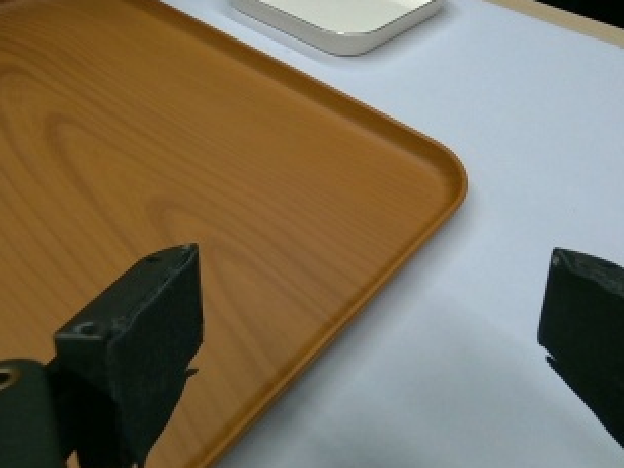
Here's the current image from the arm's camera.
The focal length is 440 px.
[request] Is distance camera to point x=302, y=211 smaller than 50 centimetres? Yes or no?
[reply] Yes.
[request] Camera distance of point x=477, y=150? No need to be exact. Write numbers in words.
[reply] Twenty-five centimetres.
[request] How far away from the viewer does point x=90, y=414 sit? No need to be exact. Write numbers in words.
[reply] Seven centimetres.
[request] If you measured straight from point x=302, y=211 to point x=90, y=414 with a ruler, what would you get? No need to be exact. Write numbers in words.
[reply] Fifteen centimetres.
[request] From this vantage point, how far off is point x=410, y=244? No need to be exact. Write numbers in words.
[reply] Twenty centimetres.
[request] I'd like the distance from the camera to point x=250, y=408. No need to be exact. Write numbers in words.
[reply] Fifteen centimetres.
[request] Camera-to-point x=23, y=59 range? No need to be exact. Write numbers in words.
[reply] Thirty centimetres.
